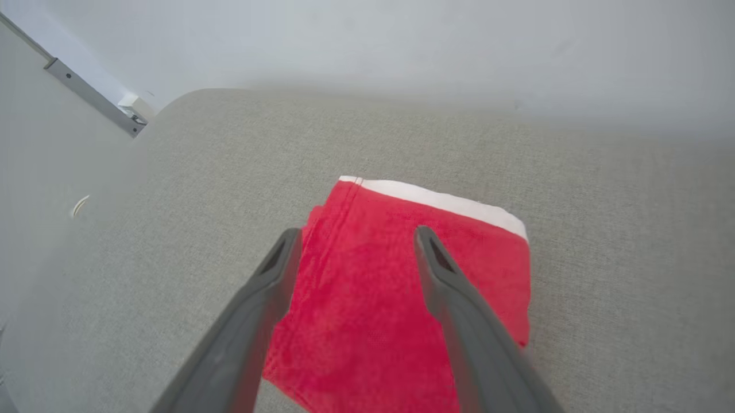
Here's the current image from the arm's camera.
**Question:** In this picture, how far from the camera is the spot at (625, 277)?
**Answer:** ~17.2 centimeters

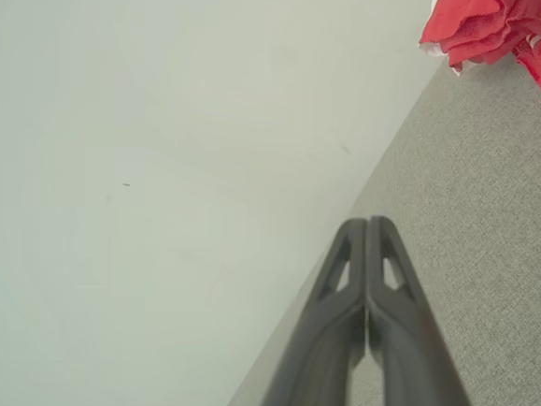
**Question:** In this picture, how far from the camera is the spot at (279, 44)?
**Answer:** ~58.9 centimeters

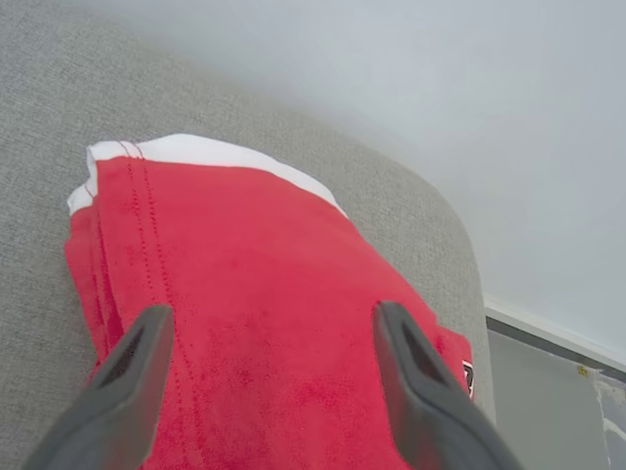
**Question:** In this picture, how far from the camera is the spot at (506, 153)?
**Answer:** ~53.2 centimeters

